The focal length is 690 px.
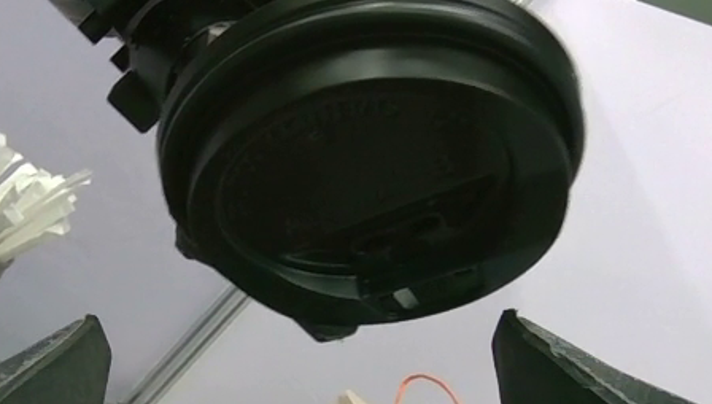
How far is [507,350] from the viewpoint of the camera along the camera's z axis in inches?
5.52

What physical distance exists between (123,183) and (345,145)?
0.786m

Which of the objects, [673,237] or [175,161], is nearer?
[175,161]

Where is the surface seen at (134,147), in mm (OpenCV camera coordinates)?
(-276, -68, 844)

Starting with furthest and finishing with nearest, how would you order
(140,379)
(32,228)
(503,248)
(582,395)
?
(140,379) → (32,228) → (503,248) → (582,395)

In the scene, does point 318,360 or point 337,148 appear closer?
point 337,148

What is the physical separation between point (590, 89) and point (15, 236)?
752 millimetres

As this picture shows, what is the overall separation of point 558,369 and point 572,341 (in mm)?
743

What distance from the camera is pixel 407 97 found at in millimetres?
120

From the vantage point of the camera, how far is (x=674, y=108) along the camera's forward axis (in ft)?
2.966

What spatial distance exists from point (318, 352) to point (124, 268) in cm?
29.5

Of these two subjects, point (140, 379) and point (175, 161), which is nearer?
point (175, 161)

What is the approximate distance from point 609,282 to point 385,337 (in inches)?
11.54

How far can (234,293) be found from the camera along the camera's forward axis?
1.046 meters

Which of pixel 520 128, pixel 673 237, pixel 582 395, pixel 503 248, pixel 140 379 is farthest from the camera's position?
pixel 140 379

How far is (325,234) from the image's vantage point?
5.82 inches

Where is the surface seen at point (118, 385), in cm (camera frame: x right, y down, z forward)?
(-36.5, 28.1, 101.2)

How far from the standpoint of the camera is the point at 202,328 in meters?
1.049

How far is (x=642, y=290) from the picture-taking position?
809mm

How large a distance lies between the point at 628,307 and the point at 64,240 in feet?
2.249

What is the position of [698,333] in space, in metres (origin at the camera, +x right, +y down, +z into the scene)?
(0.369, 0.143, 0.760)

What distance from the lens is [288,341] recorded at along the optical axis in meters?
0.999

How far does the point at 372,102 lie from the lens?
0.396ft
